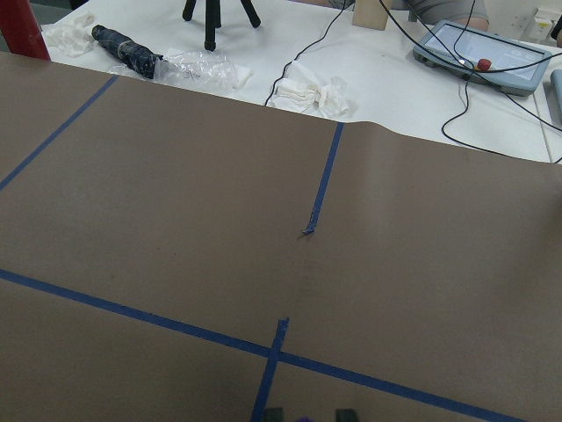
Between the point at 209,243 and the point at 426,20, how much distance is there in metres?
1.04

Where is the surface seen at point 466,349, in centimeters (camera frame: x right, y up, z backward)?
(19.0, -14.0, -41.9)

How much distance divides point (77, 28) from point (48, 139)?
0.55 meters

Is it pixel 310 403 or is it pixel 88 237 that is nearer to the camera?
pixel 310 403

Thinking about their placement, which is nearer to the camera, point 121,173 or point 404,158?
point 121,173

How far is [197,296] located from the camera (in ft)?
1.45

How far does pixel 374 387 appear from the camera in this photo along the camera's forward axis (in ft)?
1.28

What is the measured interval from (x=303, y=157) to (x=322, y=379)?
31.9 centimetres

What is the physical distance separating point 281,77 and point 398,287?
62.0 centimetres

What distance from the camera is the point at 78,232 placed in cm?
49.0

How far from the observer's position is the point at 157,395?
0.37m

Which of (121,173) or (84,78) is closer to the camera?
(121,173)

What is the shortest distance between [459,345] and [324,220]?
0.21m

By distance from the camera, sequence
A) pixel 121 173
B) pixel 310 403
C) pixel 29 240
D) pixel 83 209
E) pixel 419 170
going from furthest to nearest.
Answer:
pixel 419 170
pixel 121 173
pixel 83 209
pixel 29 240
pixel 310 403

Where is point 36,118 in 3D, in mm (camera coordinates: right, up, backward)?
(-377, 147, -627)

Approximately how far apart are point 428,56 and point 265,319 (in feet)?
2.76

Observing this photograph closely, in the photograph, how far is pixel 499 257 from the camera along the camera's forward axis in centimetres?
49.9

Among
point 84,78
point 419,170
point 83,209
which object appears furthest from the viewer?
point 84,78

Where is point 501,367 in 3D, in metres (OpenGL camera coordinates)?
(0.221, -0.154, -0.409)

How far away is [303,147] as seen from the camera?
2.023 feet

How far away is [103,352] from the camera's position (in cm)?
39.8

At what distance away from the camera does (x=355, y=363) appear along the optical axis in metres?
0.40

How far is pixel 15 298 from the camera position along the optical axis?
42.9cm
